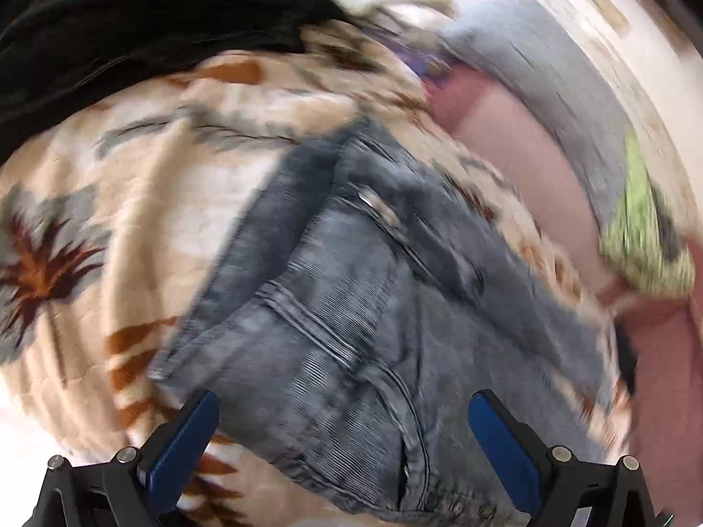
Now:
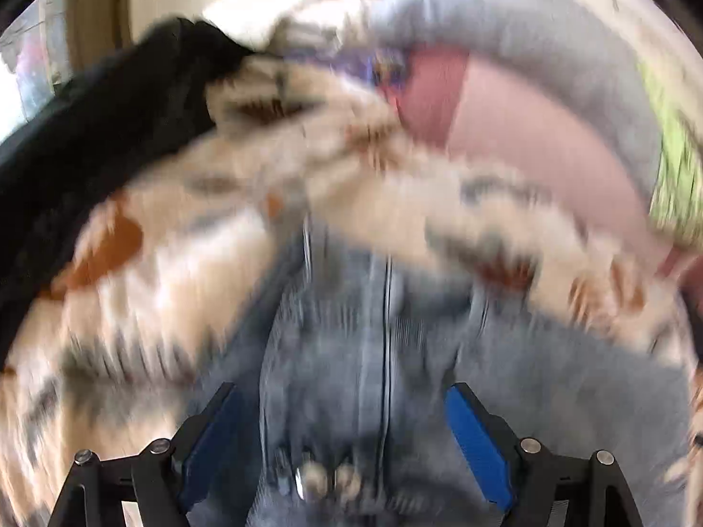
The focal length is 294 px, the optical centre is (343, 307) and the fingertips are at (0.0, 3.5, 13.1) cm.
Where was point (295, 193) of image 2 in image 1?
[366, 102]
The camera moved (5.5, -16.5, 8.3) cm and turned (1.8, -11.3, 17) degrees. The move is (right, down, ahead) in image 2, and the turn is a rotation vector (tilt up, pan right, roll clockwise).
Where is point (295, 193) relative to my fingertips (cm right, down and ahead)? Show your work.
Same point in image 1: (366, 102)
Lens distortion: too large to triangulate
Estimated depth ≈ 22.7 cm
Right of the camera ≈ -3.9 cm
Down from the camera ≈ -9.5 cm
Offset = (right, down, depth) - fingertips = (-3.9, -9.5, 22.7) - (0.0, 3.5, 13.1) = (-3.9, -13.0, 9.6) cm
Between the fingers? no
